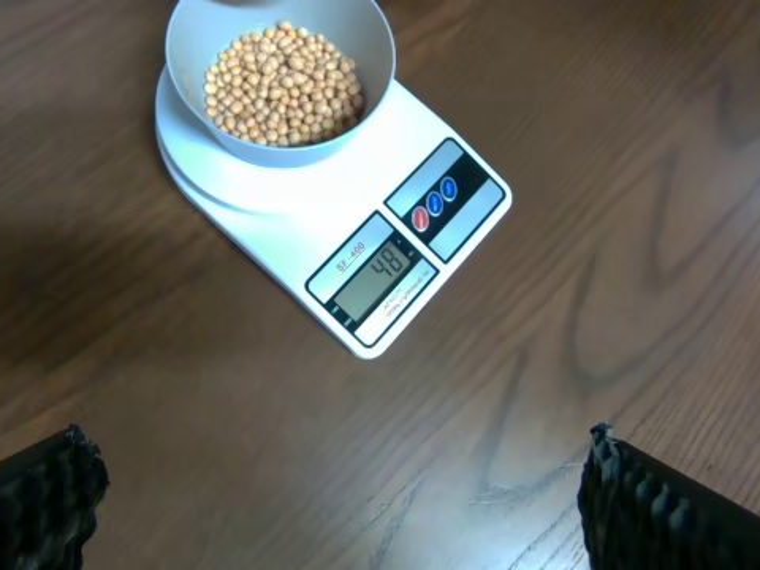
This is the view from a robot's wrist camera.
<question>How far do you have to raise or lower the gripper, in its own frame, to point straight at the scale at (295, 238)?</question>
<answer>down by 39 mm</answer>
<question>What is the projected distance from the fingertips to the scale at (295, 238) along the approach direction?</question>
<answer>219 mm</answer>
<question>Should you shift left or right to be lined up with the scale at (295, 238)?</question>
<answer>left</answer>
